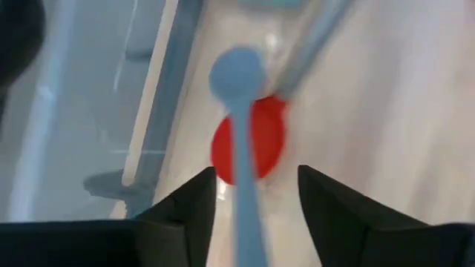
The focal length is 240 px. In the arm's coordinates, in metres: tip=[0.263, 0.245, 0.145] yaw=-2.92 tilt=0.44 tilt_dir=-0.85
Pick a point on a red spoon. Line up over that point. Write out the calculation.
Red spoon: at (260, 141)
Spot straight below the gripper: (278, 159)
Offset right in the image ~ -0.017 m
Offset up in the image ~ 0.018 m
Image right, in the arm's axes = (cos(yaw), sin(yaw)) = (cos(-2.92), sin(-2.92)) = (-0.976, -0.220)
Image up, in the arm's axes = (-sin(yaw), cos(yaw)) = (0.220, -0.976)
Move = offset right * image right + offset up * image up = -0.017 * (-0.976, -0.220) + 0.018 * (0.220, -0.976) = (0.021, -0.014) m
Target = tip + move = (0.263, 0.245) + (0.021, -0.014) = (0.284, 0.231) m
Distance to move = sqrt(0.021**2 + (-0.014)**2) = 0.025 m
Lined up to begin with (within 0.02 m)? 0.025 >= 0.02, so no
